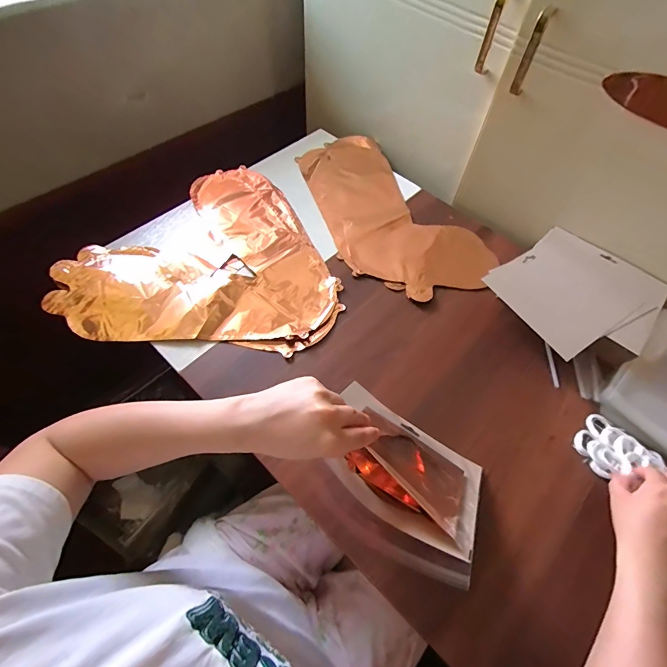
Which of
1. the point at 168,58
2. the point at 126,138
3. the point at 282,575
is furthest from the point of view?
the point at 126,138

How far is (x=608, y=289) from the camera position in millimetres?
573

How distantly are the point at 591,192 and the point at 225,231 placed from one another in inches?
29.00

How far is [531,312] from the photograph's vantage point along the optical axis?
0.55m

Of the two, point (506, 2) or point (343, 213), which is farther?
point (343, 213)

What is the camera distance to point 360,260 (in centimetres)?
63.8

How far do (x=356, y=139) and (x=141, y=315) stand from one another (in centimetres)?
59.3

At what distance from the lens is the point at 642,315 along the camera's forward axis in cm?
54.7

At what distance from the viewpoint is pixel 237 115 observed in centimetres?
94.7

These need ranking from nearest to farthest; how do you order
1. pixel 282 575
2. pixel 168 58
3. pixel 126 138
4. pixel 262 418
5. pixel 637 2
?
1. pixel 262 418
2. pixel 282 575
3. pixel 637 2
4. pixel 168 58
5. pixel 126 138

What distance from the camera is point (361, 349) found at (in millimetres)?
552

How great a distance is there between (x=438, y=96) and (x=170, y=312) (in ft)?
2.40

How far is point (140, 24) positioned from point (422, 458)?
925 millimetres

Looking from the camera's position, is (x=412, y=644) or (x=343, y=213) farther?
(x=343, y=213)

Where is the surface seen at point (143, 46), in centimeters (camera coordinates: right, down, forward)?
(-38.9, -58.7, 76.0)

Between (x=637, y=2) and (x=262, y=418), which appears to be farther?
(x=637, y=2)

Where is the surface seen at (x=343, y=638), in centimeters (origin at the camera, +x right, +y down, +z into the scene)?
(1.3, 40.3, 49.2)

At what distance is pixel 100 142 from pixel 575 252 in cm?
104.7

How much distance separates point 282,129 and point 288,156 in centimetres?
35.0

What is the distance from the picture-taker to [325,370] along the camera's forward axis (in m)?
0.53

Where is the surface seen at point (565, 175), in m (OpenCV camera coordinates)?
(0.479, -0.325, 0.768)

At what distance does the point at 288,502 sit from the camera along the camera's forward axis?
57.1 centimetres

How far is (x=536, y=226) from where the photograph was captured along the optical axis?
0.82 m
